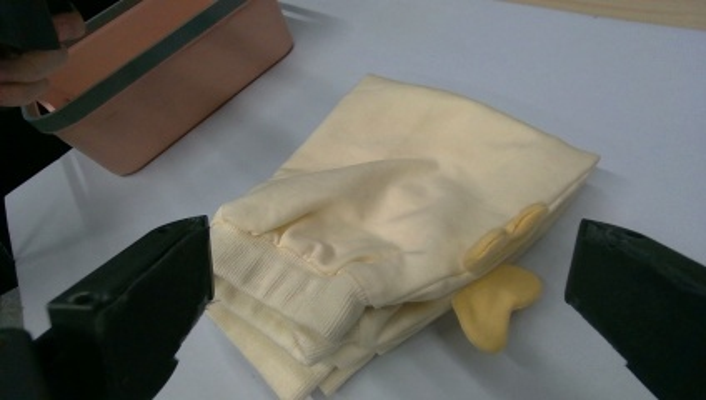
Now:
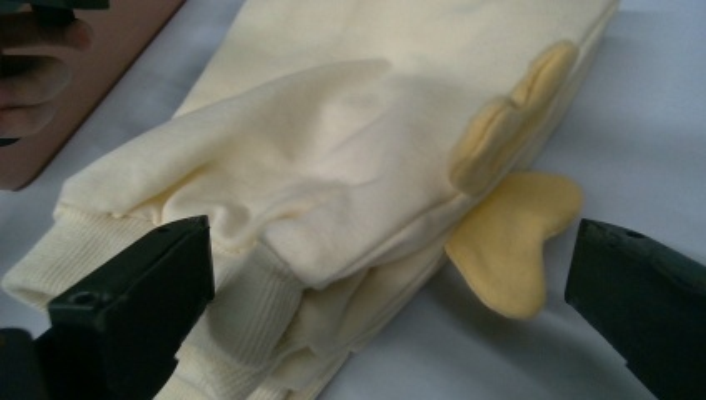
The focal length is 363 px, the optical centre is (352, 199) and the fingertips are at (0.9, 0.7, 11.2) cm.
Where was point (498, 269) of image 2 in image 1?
[481, 320]
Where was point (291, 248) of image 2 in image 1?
[368, 281]
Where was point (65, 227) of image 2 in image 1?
[224, 234]
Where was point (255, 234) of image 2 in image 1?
[342, 266]
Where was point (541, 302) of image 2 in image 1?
[503, 346]
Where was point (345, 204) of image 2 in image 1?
[400, 262]
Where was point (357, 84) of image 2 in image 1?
[413, 175]
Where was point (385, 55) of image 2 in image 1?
[436, 160]
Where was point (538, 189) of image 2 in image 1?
[515, 277]
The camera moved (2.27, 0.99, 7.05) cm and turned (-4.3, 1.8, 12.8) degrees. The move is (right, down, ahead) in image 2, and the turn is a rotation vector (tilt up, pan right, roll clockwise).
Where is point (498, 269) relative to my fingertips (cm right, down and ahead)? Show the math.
Match in image 1: (481, 320)
Lens distortion: small
Corrected for the turn = (481, 320) rotated by (4.3, -1.8, -12.8) degrees = (486, 260)
Disparity in x = 486 − 498 = -12 px
Pixels from centre = 486 − 352 = 134 px
Depth = (focal length × move right − pixels from centre × move ahead) / disparity = (363 × 2.27 − 134 × 7.05) / (-12) = (824.01 − 944.7) / (-12) = -120.69 / (-12) = 10.1 cm
Right of the camera = (x − centre x) × depth / focal length = (498 − 352) × 10.1 / 363 = 4.1 cm
Down from the camera = (y − centre y) × depth / focal length = (269 − 199) × 10.1 / 363 = 1.9 cm
Offset = (right, down, depth) − fingertips = (4.1, 1.9, 10.1) − (0.9, 0.7, 11.2) = (3.2, 1.2, -1.1) cm
Is that point where the fingertips would close? maybe
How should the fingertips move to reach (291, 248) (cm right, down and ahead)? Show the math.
Match in image 1: (368, 281)
Lens distortion: small
Corrected for the turn = (368, 281) rotated by (4.3, -1.8, -12.8) degrees = (371, 249)
Disparity in x = 371 − 291 = 80 px
Pixels from centre = 371 − 352 = 19 px
Depth = (focal length × move right − pixels from centre × move ahead) / disparity = (363 × 2.27 − 19 × 7.05) / 80 = (824.01 − 133.95) / 80 = 690.06 / 80 = 8.6 cm
Right of the camera = (x − centre x) × depth / focal length = (291 − 352) × 8.6 / 363 = -1.4 cm
Down from the camera = (y − centre y) × depth / focal length = (248 − 199) × 8.6 / 363 = 1.2 cm
Offset = (right, down, depth) − fingertips = (-1.4, 1.2, 8.6) − (0.9, 0.7, 11.2) = (-2.3, 0.5, -2.6) cm
Is that point where the fingertips would close? maybe
